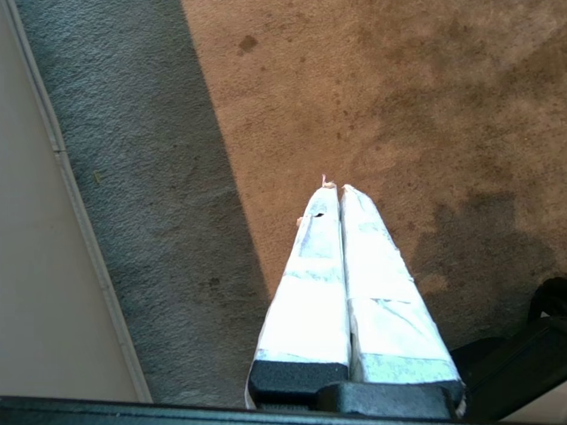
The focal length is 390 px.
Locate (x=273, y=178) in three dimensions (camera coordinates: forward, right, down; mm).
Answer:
(529, -12, -46)

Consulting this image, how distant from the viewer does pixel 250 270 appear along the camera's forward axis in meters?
0.546

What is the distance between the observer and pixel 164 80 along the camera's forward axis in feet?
1.726

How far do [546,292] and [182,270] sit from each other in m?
0.500

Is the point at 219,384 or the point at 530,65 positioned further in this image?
the point at 219,384

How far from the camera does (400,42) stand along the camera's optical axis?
0.495 metres

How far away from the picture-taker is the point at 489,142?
500 mm

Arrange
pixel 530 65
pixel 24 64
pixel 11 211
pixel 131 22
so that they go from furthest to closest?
pixel 131 22 > pixel 530 65 > pixel 24 64 > pixel 11 211

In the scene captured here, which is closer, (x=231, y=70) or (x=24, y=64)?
(x=24, y=64)

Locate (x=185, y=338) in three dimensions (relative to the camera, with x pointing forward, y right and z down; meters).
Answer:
(0.565, -0.143, 0.184)

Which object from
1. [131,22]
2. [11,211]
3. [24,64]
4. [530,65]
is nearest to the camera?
[11,211]

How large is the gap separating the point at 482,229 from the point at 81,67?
590mm

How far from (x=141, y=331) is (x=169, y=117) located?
1.024ft

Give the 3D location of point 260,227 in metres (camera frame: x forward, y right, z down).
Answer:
(0.539, -0.031, 0.022)

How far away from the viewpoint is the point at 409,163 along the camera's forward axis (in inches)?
20.17

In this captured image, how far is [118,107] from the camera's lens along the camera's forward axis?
535mm

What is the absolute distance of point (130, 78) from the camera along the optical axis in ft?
1.737

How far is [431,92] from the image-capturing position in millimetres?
499

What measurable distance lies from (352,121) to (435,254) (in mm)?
218

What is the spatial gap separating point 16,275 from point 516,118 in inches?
22.37

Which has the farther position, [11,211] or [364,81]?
[364,81]

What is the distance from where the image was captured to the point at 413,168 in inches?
20.18

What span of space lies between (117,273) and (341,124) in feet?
1.252
